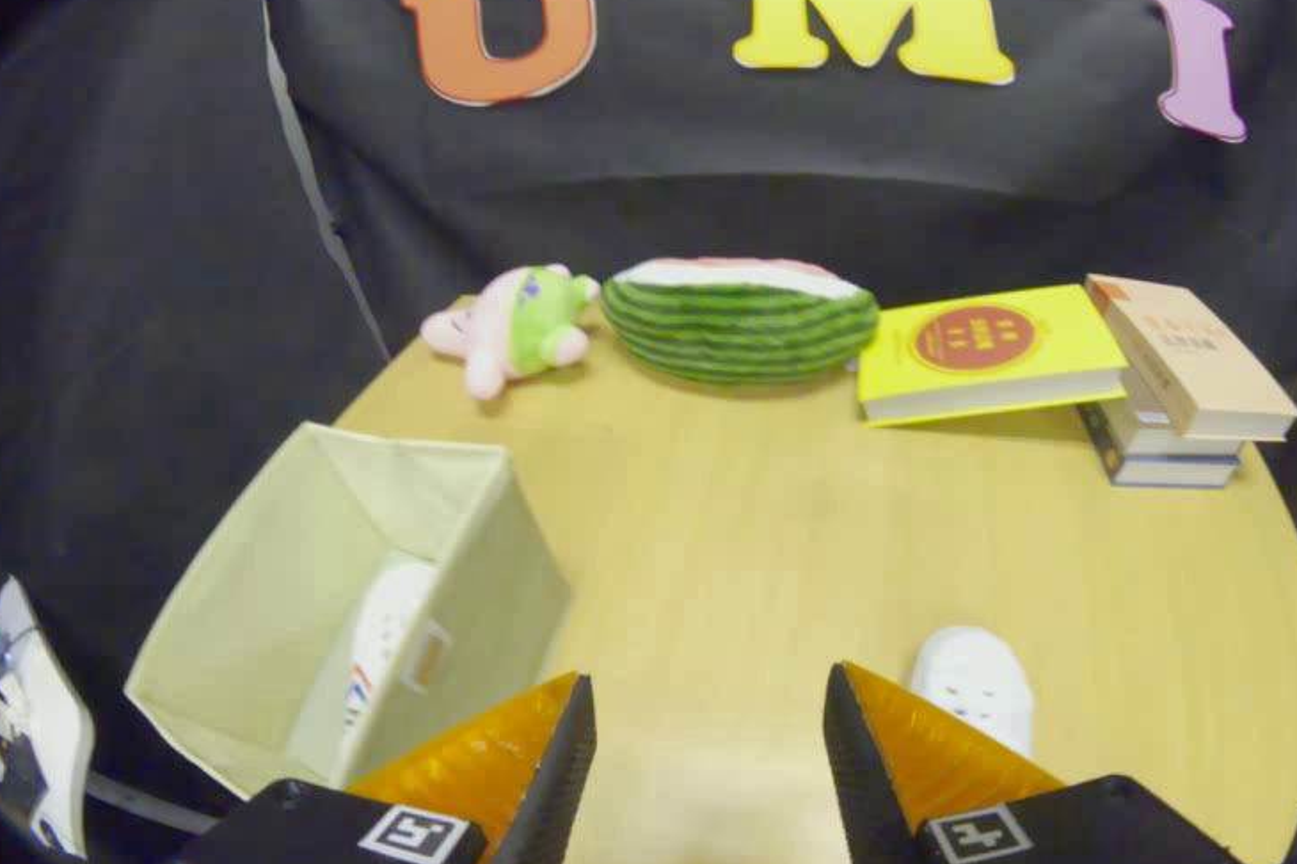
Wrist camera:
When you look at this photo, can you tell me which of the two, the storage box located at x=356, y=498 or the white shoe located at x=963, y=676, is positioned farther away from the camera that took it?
the storage box

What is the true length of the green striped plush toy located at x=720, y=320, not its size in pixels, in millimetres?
283 mm

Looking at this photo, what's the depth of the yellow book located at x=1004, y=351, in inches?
20.1 in

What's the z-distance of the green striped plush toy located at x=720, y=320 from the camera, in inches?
21.1 in

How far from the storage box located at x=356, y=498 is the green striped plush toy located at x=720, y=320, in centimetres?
37.9 cm

